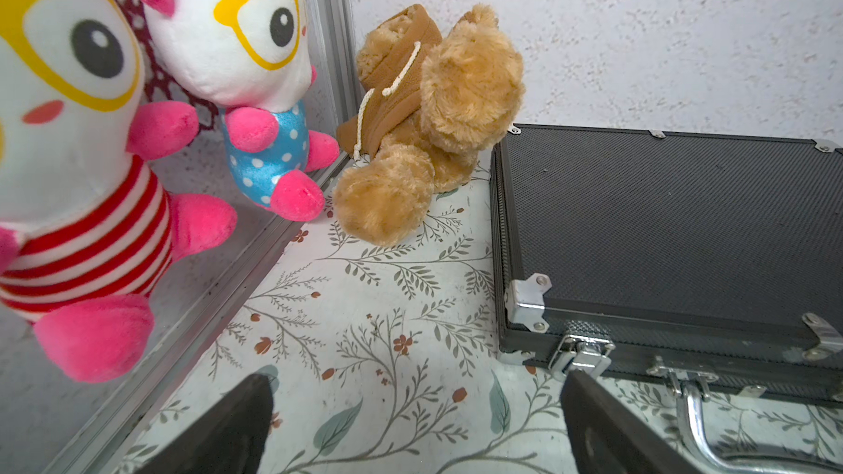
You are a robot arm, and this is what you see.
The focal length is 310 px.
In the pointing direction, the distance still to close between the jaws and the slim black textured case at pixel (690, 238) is 11 cm.
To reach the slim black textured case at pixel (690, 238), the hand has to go right.
